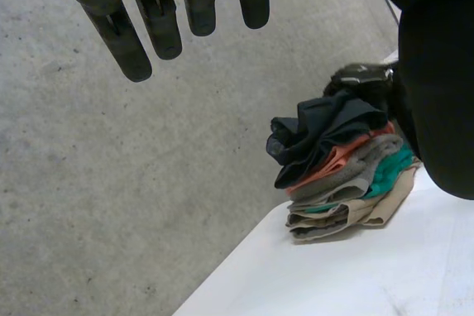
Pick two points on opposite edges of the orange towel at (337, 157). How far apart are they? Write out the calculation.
Physical span ≈ 24.4 cm
Opposite edges: (286, 192), (389, 122)
Span in the image = √((389 − 286)² + (192 − 122)²) = 125 px
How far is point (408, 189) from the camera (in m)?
0.587
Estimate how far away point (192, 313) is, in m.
0.632
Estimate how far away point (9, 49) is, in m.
0.621
